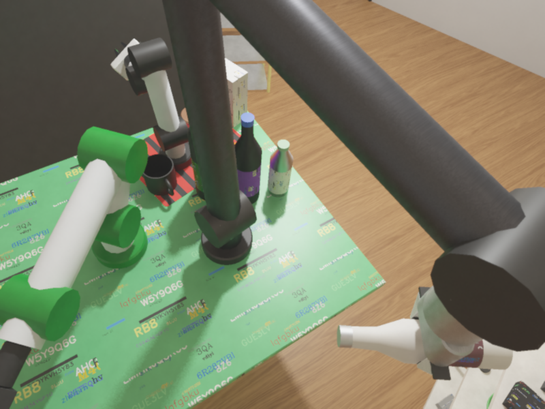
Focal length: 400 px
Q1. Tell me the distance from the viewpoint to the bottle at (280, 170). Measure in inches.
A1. 41.4 inches.

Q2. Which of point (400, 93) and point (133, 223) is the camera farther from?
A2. Point (133, 223).

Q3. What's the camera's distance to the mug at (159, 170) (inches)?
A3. 45.9 inches.

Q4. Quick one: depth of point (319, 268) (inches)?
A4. 41.0 inches.

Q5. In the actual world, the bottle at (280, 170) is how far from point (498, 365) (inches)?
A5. 25.9 inches.

